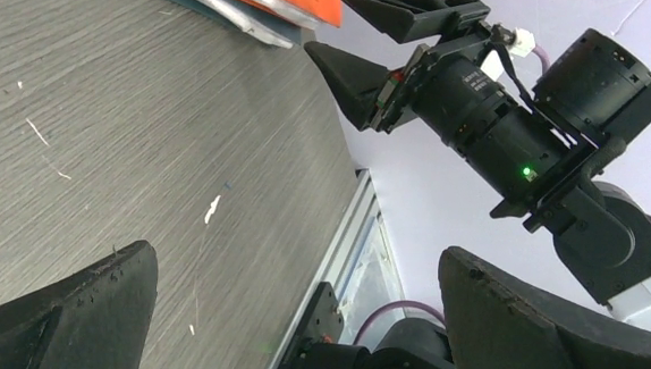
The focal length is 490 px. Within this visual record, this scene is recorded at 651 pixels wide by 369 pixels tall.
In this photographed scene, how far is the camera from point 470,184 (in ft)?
2.186

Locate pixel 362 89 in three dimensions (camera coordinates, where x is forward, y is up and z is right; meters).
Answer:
(0.393, 0.076, 0.029)

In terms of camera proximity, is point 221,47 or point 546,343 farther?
point 221,47

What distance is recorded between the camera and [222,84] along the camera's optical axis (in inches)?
15.77

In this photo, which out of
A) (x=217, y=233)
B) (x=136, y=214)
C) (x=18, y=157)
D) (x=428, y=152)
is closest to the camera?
(x=18, y=157)

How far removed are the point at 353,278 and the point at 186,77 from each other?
1.141 feet

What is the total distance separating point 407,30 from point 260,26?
132 mm

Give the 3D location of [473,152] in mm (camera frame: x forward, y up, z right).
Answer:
(359, 23, 106)

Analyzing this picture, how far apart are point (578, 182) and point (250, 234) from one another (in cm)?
25.4

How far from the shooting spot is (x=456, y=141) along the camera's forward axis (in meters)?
0.364

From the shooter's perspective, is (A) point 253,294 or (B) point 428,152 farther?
(B) point 428,152

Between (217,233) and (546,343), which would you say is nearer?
(546,343)

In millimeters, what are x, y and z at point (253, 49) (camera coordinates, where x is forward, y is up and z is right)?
(448, 123, -66)

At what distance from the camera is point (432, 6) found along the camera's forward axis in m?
0.374

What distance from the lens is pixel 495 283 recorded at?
0.355ft

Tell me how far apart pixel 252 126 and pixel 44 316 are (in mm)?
360

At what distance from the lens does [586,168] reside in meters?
0.328

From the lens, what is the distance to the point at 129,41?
311mm

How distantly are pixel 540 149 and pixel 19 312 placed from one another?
0.326 metres

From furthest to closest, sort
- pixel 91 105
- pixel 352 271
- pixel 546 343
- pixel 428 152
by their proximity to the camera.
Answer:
pixel 428 152 → pixel 352 271 → pixel 91 105 → pixel 546 343

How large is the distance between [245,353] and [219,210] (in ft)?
0.401

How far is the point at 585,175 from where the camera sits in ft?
1.078

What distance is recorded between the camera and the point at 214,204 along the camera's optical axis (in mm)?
379
